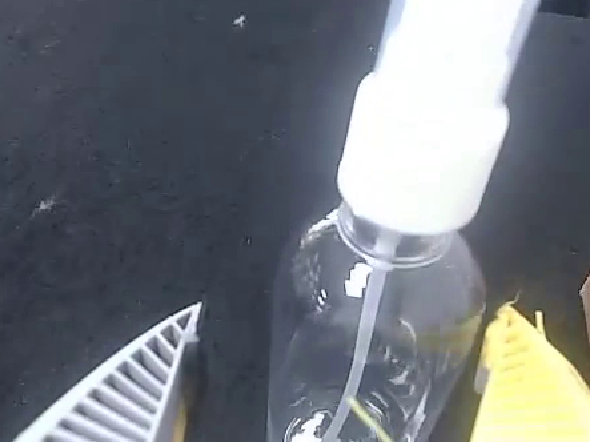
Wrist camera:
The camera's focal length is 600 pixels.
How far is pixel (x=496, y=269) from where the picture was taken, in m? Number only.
0.246

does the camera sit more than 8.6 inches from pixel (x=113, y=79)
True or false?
True.

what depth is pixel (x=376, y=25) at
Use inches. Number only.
15.2

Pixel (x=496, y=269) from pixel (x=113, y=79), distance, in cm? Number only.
22.4

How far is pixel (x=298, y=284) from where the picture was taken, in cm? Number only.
11.7

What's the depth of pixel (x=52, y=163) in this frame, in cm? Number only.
28.1

